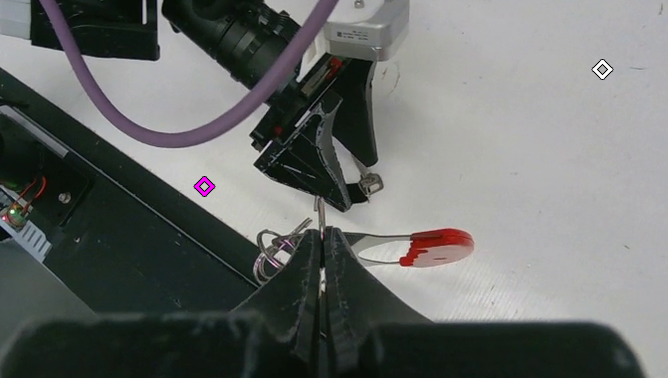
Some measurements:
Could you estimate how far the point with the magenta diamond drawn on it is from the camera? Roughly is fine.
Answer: ~489 millimetres
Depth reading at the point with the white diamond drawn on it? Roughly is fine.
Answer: ~423 millimetres
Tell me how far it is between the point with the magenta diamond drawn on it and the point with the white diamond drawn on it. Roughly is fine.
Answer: ~434 millimetres
